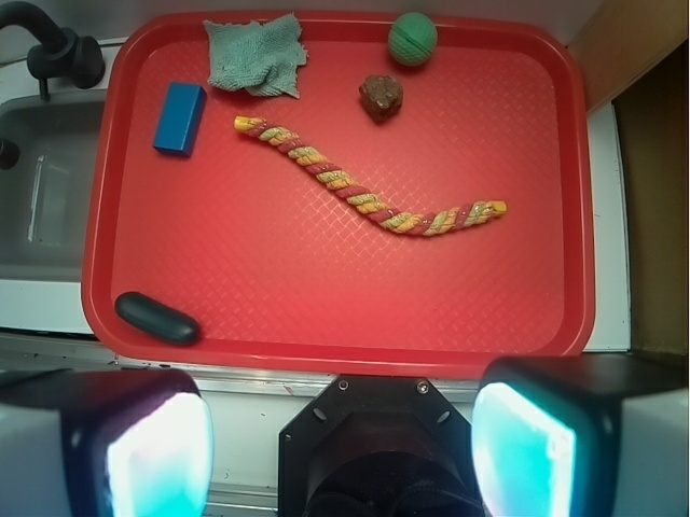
The real-world distance between pixel (436, 122) and the blue cloth at (257, 54) is approximately 18.1 centimetres.
The depth at the green ball at (413, 39) is 30.9 centimetres.
The camera is separated from the blue block at (179, 117) by 32.5 centimetres.
Looking through the camera, the blue cloth at (257, 54) is about 32.7 centimetres away.
